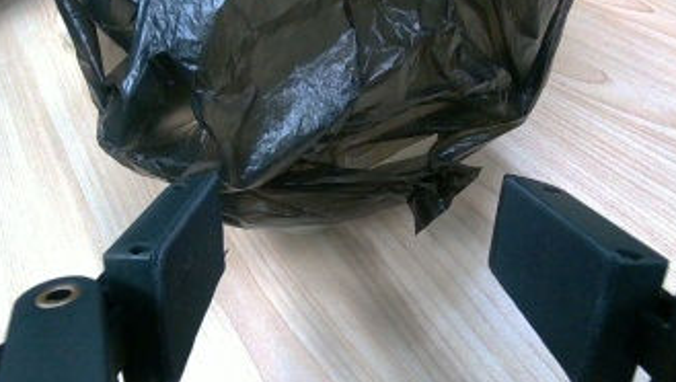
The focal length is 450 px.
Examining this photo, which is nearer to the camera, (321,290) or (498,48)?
(498,48)

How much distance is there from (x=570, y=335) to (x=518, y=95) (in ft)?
0.302

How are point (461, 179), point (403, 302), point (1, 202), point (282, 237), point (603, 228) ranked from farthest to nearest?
point (1, 202), point (282, 237), point (403, 302), point (461, 179), point (603, 228)

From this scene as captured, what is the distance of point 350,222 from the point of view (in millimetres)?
224

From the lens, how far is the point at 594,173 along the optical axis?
219 mm

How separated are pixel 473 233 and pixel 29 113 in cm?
31.1

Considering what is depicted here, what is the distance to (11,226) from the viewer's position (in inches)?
10.01

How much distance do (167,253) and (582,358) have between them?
71 mm

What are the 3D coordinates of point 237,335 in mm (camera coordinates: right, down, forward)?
(-46, 65, 200)

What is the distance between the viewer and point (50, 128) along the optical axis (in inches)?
11.70

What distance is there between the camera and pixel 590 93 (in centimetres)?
24.5

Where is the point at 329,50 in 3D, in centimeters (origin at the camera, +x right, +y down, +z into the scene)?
(-0.2, -3.5, 11.0)

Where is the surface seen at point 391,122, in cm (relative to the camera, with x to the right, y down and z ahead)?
(1.6, -2.1, 13.7)

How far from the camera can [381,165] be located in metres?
0.151

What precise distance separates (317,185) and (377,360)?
8.4 cm

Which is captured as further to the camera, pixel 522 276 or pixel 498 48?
pixel 498 48

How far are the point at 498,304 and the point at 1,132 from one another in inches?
13.33

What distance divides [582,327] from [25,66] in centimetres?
41.2

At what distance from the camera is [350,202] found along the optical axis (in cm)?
16.7

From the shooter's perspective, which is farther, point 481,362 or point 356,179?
point 481,362

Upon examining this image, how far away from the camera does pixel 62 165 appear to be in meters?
0.276

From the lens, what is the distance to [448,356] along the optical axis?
184mm

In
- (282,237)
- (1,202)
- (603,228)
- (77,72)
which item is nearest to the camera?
(603,228)
